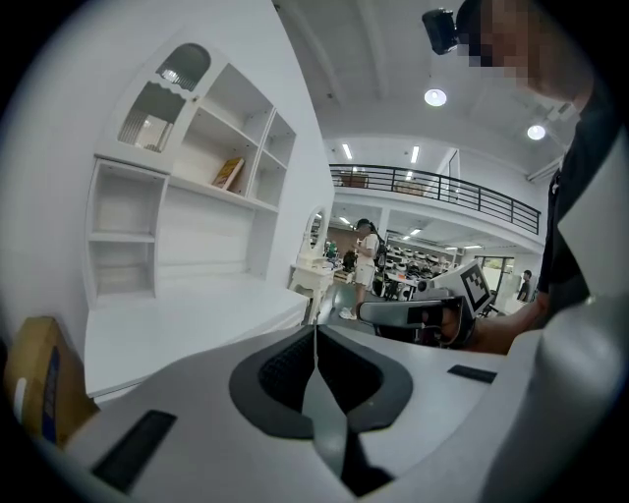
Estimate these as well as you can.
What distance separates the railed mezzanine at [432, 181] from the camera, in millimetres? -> I'd say 3445 mm.
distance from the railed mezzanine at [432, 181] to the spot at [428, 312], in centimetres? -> ~521.3 cm
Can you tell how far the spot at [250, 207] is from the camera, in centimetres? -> The camera is 102.6 cm from the spot at [250, 207].
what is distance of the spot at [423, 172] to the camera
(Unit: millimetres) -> Depth: 3569 mm.
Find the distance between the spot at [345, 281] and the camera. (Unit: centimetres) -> That's 205.1 cm.
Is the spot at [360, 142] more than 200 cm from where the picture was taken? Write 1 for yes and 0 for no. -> 1
